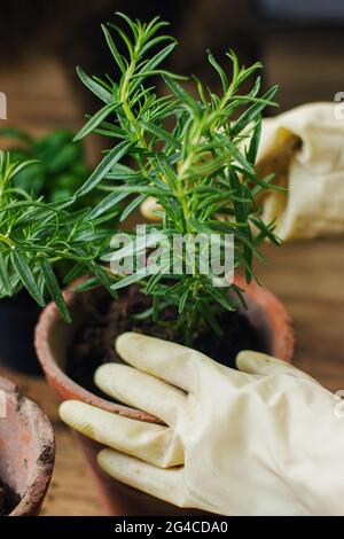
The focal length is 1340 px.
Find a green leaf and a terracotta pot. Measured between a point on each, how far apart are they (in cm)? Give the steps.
Green leaf: pixel (54, 288), depth ≈ 71.3 cm
Terracotta pot: pixel (68, 389), depth ≈ 75.1 cm
Offset across the image ≈ 5.7 cm
Depth offset = 75.1 - 71.3 = 3.8 cm
Total distance = √(offset across the image² + depth offset²) = √(5.7² + 3.8²) = 6.9 cm
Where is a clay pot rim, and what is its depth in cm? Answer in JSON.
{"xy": [87, 396], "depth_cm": 74.5}
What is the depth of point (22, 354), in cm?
92.6
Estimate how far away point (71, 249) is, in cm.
72.9
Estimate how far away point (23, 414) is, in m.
0.727
